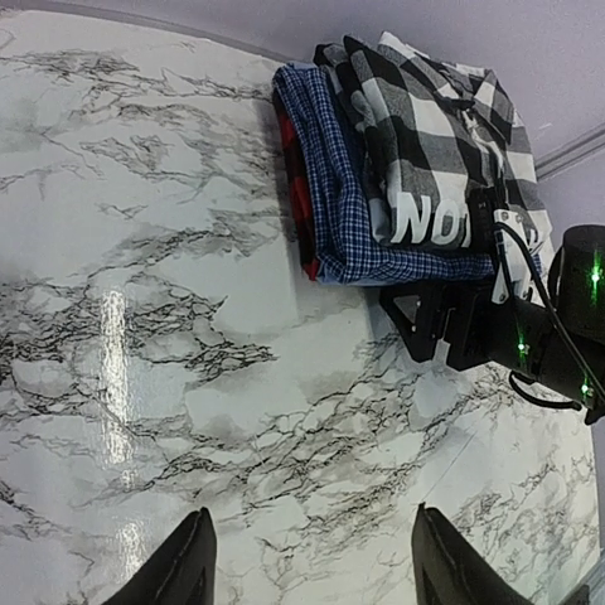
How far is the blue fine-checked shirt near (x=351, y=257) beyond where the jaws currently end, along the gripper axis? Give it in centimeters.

21.2 centimeters

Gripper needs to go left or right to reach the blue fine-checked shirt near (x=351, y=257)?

right

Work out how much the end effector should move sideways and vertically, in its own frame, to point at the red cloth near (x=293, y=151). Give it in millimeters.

left: 17 millimeters and up: 66 millimeters

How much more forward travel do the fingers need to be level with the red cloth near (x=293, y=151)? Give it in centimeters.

31.0 centimeters

